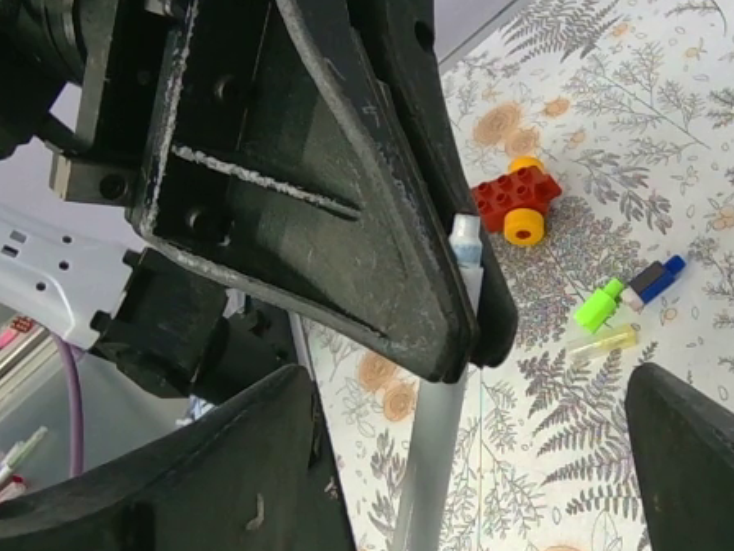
The white pen near (433, 464) vs the dark blue cap near (657, 279), which is nearer the lens? Answer in a sentence.
Answer:
The nearer to the camera, of the white pen near (433, 464) and the dark blue cap near (657, 279), is the white pen.
What depth would a depth sensor at the camera report for the red brick near (518, 194), in inches? Answer in a sentence.
Answer:
The range from the camera to the red brick near (518, 194) is 19 inches.
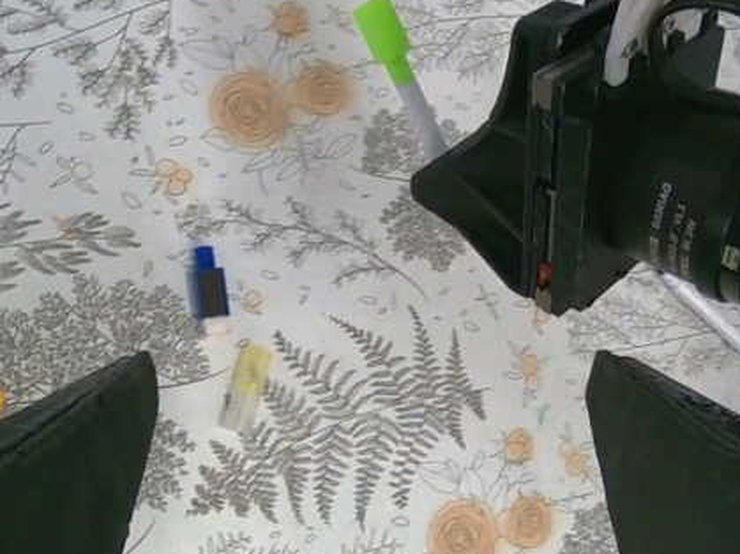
The spot at pixel (22, 438) vs the spot at pixel (394, 133), which is nearer the lens? Answer in a sentence.
Answer:
The nearer to the camera, of the spot at pixel (22, 438) and the spot at pixel (394, 133), is the spot at pixel (22, 438).
What depth would a depth sensor at the camera report for the spot at pixel (444, 491), in inches? Answer in a sentence.
Answer:
The range from the camera to the spot at pixel (444, 491) is 15 inches.
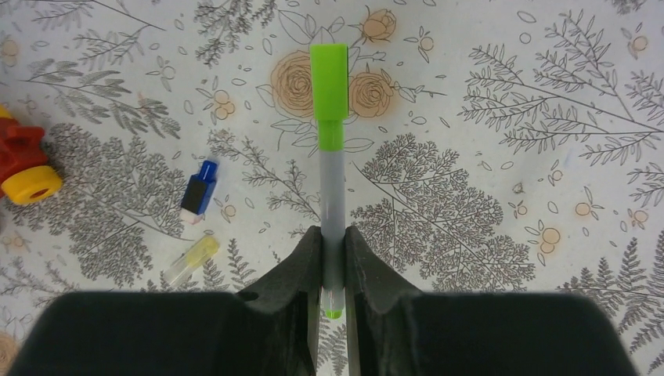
The green cap near (328, 74) vs the spot at pixel (565, 140), which is nearer the lens? Answer in a sentence.
Answer:
The nearer to the camera, of the green cap near (328, 74) and the spot at pixel (565, 140), is the green cap near (328, 74).
What depth would a depth sensor at the camera report for the white pen near (333, 196), in inches? Answer in a sentence.
Answer:
The range from the camera to the white pen near (333, 196) is 5 inches.
